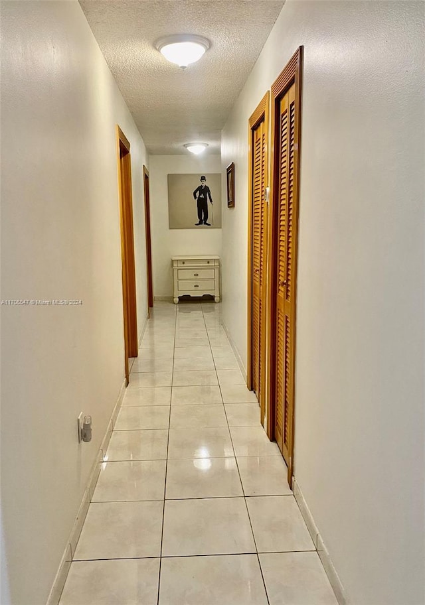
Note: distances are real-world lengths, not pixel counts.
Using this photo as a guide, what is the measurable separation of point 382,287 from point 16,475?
1.09m

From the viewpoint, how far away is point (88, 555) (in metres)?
1.89

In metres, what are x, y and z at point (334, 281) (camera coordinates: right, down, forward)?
(0.41, -0.07, 1.60)

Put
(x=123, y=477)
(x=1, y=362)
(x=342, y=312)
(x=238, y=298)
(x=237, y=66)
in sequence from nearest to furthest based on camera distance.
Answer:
(x=1, y=362)
(x=342, y=312)
(x=123, y=477)
(x=237, y=66)
(x=238, y=298)

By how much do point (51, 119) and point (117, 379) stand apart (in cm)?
204

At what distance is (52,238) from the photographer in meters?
1.69

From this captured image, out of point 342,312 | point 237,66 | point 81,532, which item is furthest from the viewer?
point 237,66

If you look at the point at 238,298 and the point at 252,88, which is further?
the point at 238,298

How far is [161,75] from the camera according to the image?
11.2ft

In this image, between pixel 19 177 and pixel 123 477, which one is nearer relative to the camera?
pixel 19 177

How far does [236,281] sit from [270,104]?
1970 mm

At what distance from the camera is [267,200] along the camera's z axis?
109 inches

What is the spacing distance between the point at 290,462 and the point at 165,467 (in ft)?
2.28

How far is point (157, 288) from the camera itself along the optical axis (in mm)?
7906

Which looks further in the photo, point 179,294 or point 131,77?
point 179,294

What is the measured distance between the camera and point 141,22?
2.49 meters

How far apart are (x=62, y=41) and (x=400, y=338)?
5.76 feet

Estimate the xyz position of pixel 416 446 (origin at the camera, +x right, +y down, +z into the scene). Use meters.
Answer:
(0.45, 0.32, 1.04)

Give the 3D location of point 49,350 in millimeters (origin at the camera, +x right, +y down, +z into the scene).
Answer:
(-566, 167, 1644)

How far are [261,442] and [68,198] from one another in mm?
1772

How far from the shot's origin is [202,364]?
14.4 ft

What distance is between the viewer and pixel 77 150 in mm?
2170

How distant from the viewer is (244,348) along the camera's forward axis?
13.3 ft
